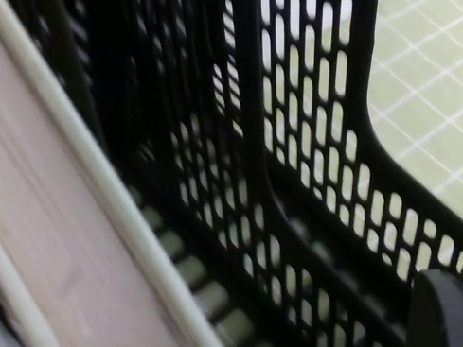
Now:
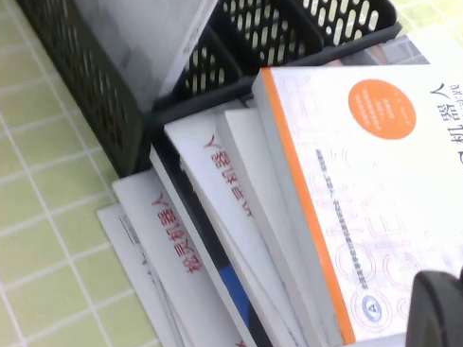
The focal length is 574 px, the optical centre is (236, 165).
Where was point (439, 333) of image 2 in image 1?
on the gripper
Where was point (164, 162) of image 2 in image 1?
out of view
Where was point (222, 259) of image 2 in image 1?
out of view
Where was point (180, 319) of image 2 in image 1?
out of view
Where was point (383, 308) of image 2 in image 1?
out of view
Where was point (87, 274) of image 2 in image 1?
out of view
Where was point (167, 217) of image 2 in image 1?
out of view
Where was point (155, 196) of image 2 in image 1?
out of view
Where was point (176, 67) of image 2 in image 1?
out of view
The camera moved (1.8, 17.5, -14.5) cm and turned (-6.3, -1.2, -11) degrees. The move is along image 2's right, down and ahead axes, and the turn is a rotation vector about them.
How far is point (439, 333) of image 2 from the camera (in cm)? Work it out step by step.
In image 1: it moves with the camera, so can't triangulate
Depth ≈ 9.2 cm
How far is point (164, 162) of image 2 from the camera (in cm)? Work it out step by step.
In image 1: out of view, so can't triangulate
Depth ≈ 40.8 cm
